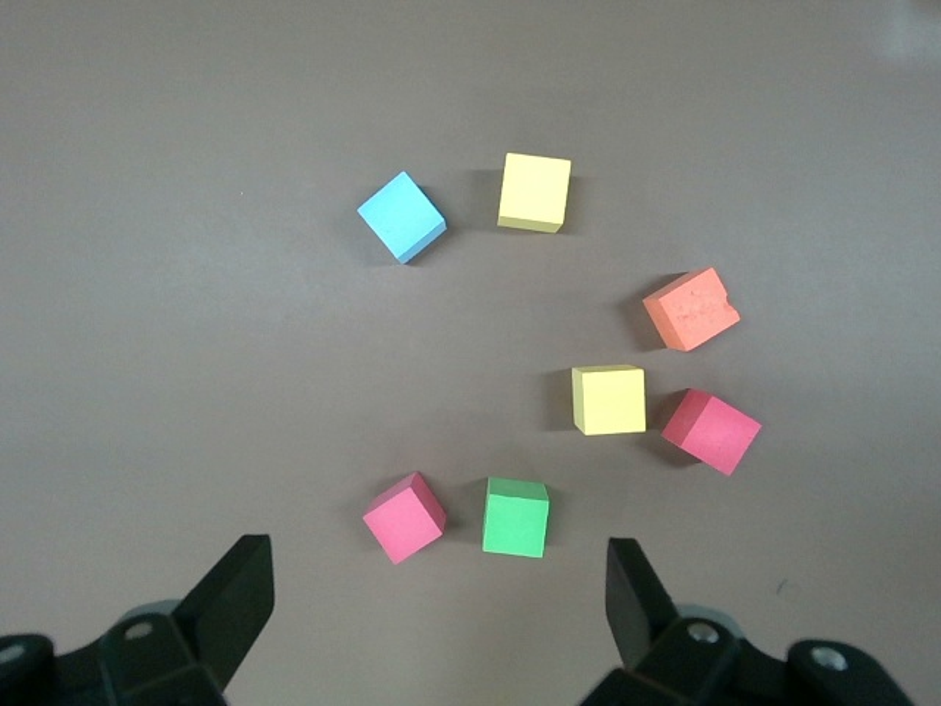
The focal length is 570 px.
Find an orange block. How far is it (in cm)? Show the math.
Location: (691, 309)
Endpoints: (658, 328), (725, 292)
Apparent span = √((725 - 658)² + (328 - 292)²) = 76 px
Real span ≈ 7.3 cm
Distance from the camera = focal length · real span / apparent span = 570 · 7.3 / 76 = 54.8 cm
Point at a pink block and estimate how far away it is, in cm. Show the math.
Location: (707, 427)
Endpoints: (676, 409), (745, 450)
Apparent span = √((745 - 676)² + (450 - 409)²) = 80 px
Real span ≈ 7.9 cm
Distance from the camera = focal length · real span / apparent span = 570 · 7.9 / 80 = 56.3 cm
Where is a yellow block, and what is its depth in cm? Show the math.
Location: (609, 400)
Endpoints: (607, 367), (610, 433)
Apparent span = √((610 - 607)² + (433 - 367)²) = 66 px
Real span ≈ 6.6 cm
Distance from the camera = focal length · real span / apparent span = 570 · 6.6 / 66 = 57.0 cm
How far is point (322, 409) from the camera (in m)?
0.623
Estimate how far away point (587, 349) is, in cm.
62.2
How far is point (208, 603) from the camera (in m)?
0.117
